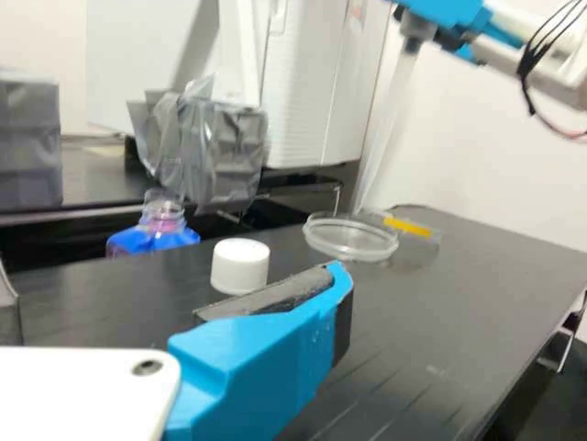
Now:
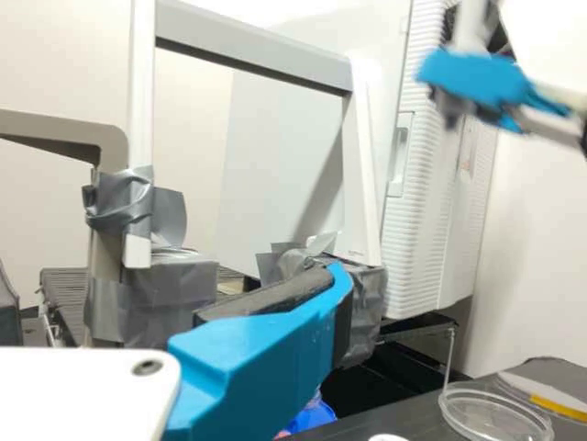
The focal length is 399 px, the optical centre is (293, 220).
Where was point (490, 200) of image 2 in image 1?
[382, 60]
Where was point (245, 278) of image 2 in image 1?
[126, 141]
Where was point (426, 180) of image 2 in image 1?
[311, 15]
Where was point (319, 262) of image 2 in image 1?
[192, 103]
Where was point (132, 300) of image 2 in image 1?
out of view
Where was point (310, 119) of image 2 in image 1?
out of view
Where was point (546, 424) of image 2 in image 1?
[392, 239]
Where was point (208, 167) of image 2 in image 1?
[78, 16]
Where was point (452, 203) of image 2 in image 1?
[340, 51]
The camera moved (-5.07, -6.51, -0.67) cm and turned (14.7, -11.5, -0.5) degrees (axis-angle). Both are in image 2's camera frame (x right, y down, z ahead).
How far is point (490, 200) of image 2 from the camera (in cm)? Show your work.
Same point in image 1: (382, 60)
Lens distortion: small
With the camera's turn undone = (382, 60) rotated by (-14.7, 11.5, 0.5) degrees = (463, 165)
Disparity in y = 165 − 200 = -35 px
Pixels from centre = 165 − 220 = -55 px
Depth = (focal length × move down − pixels from centre × move ahead) / disparity = (399 × (-6.51) − (-55) × (-0.67)) / (-35) = (-2597.49 − 36.85) / (-35) = -2634.34 / (-35) = 75.3 cm
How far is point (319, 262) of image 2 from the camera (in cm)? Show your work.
Same point in image 1: (192, 103)
Lens distortion: small
With the camera's turn undone = (192, 103) rotated by (-14.7, 11.5, 0.5) degrees = (277, 210)
Disparity in y = 210 − 262 = -52 px
Pixels from centre = 210 − 220 = -10 px
Depth = (focal length × move down − pixels from centre × move ahead) / disparity = (399 × (-6.51) − (-10) × (-0.67)) / (-52) = (-2597.49 − 6.7) / (-52) = -2604.19 / (-52) = 50.1 cm
